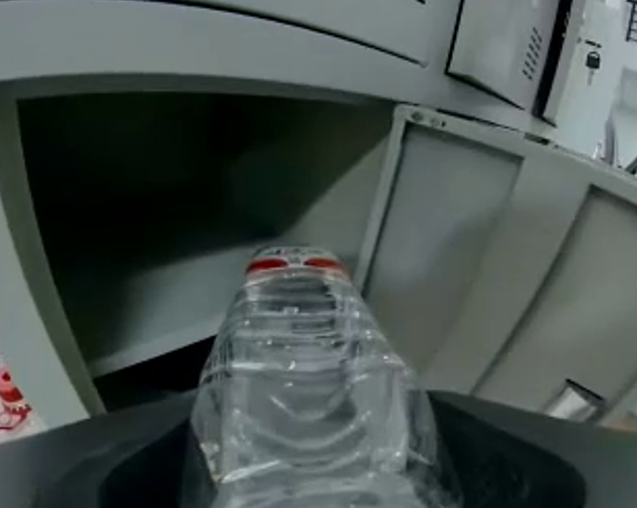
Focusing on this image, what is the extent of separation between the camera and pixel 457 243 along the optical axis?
233mm

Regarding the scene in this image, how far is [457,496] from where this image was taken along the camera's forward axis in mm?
66

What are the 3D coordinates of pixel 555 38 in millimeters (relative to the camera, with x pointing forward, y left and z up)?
(350, -359, 323)

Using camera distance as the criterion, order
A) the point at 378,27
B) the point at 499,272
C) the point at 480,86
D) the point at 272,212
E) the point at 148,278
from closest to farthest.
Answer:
the point at 378,27 → the point at 499,272 → the point at 480,86 → the point at 148,278 → the point at 272,212

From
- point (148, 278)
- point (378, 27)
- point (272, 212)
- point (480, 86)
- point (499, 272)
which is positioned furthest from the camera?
point (272, 212)

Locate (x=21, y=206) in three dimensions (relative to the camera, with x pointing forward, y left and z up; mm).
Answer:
(109, 135, 21)

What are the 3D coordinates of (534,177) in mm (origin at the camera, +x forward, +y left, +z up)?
(176, -138, 49)

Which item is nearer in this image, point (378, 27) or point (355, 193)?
point (378, 27)

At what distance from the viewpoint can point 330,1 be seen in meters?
0.140

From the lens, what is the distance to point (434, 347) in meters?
0.273

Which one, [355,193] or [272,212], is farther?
[272,212]

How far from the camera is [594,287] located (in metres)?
0.175

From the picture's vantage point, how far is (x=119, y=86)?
0.111 m

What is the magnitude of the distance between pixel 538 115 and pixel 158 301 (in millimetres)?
612

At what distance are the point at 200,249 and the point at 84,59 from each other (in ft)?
0.979

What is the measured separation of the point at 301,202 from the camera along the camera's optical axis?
0.371 m

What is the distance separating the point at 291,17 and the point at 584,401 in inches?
13.13

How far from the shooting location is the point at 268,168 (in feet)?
1.350

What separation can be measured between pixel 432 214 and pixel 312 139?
165 mm

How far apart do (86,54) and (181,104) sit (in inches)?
17.81

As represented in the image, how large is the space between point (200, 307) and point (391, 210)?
0.657ft

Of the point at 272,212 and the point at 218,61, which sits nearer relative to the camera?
the point at 218,61

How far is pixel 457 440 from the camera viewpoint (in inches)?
2.73
